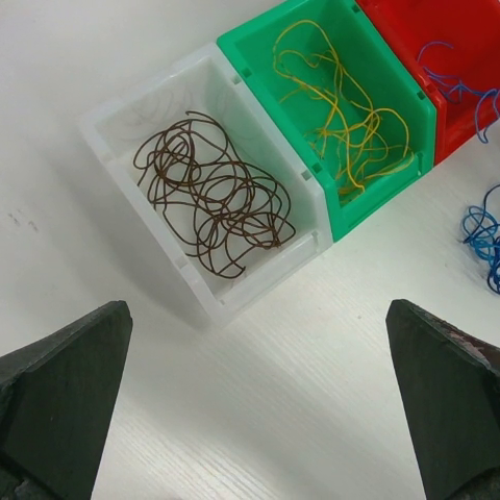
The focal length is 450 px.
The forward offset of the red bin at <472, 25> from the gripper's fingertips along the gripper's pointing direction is 344 mm.
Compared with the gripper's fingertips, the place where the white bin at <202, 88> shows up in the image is higher.
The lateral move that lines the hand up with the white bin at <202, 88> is 46 mm to the left.
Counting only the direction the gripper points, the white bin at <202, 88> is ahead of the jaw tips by 260 mm.
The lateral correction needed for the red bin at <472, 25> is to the right.
